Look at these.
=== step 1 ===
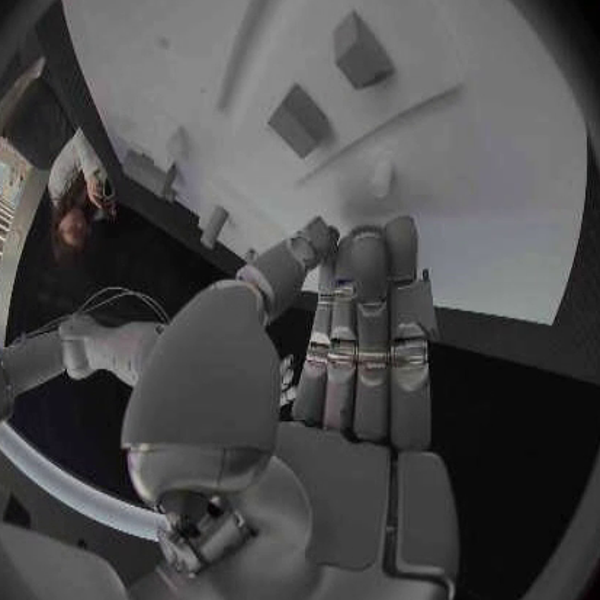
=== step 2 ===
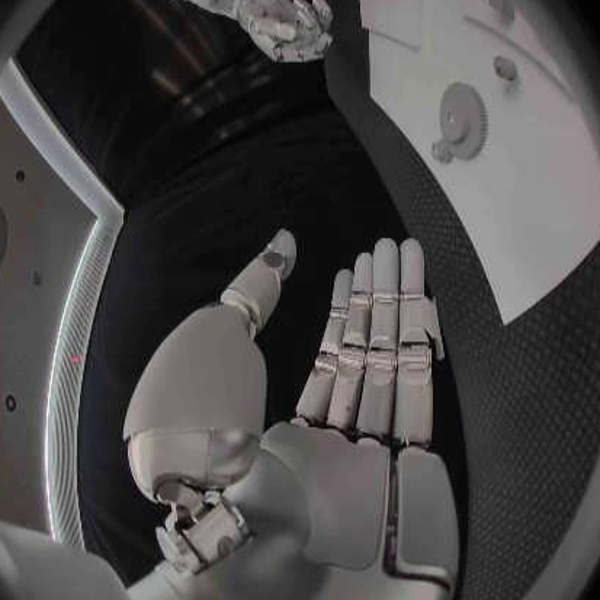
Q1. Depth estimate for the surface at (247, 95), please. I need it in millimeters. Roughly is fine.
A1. 943 millimetres

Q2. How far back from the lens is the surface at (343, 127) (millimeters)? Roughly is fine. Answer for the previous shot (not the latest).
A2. 79 millimetres

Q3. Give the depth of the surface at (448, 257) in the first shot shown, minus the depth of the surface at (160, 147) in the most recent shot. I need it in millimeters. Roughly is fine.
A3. -910 millimetres

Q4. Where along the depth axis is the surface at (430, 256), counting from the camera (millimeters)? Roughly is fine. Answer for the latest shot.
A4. 258 millimetres

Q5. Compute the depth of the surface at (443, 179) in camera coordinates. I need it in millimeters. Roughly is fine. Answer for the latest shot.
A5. 181 millimetres

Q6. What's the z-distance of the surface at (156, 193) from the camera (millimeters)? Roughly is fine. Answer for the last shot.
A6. 1154 millimetres

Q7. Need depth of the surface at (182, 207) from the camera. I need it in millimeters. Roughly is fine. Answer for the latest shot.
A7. 998 millimetres

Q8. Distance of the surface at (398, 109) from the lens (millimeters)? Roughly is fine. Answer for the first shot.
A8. 60 millimetres

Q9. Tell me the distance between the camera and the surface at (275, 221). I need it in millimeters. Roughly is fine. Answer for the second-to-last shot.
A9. 185 millimetres

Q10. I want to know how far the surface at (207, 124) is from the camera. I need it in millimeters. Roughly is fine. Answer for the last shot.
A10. 1014 millimetres

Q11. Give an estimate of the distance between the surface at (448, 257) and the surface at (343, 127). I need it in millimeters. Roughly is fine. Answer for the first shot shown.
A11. 101 millimetres

